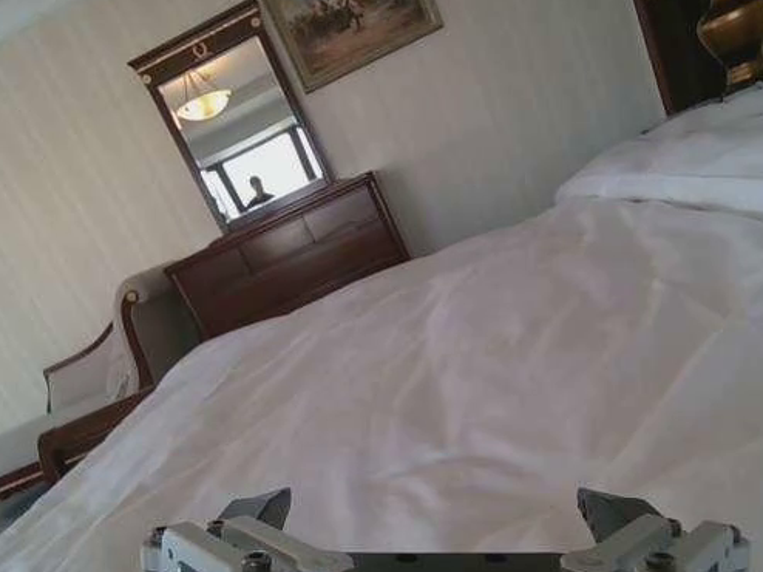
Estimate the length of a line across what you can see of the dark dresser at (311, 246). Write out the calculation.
True size ≈ 112.1 cm
Edge pixels: (185, 302), (388, 213)
Apparent size = √((388 - 185)² + (302 - 213)²) = 222 px
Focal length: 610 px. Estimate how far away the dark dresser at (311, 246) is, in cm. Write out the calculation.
Distance = focal length × true size / apparent size = 610 × 112.1 / 222 = 308.0 cm
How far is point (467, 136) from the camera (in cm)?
327.4
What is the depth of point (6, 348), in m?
3.654
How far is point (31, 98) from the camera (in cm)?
323.0
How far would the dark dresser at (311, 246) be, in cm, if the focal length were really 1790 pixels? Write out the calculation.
Distance = focal length × true size / apparent size = 1790 × 112.1 / 222 = 903.9 cm
